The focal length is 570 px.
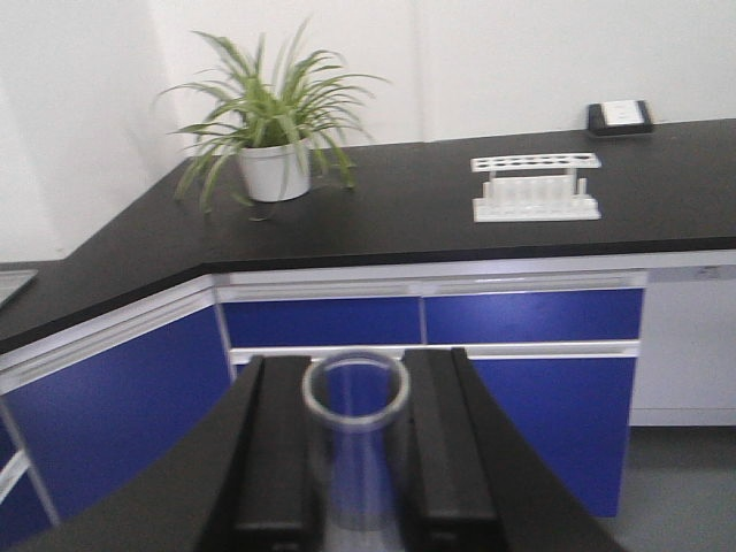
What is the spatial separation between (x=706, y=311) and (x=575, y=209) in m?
0.62

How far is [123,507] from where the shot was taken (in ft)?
0.23

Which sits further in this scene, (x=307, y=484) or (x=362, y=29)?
(x=362, y=29)

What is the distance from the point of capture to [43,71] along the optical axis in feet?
3.46

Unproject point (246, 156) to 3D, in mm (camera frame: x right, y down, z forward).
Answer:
(-237, -204, 1217)

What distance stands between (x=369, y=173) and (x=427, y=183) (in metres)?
0.17

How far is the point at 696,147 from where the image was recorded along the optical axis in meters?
1.32

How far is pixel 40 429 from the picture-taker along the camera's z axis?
939mm

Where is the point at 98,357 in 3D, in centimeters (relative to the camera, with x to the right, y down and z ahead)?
(-43.7, 17.7, 96.3)

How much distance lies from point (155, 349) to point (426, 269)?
1.665 feet

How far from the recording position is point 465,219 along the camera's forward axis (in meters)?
1.07

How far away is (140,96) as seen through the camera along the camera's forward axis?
1434 mm

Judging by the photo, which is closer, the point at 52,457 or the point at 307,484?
the point at 307,484

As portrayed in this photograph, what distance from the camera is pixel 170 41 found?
5.098 ft

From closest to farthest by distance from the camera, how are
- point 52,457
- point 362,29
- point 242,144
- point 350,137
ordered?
point 52,457 < point 242,144 < point 362,29 < point 350,137

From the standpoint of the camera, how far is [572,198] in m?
1.05

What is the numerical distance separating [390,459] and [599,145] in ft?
4.87

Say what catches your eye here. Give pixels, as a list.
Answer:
- clear glass test tube (354, 460)
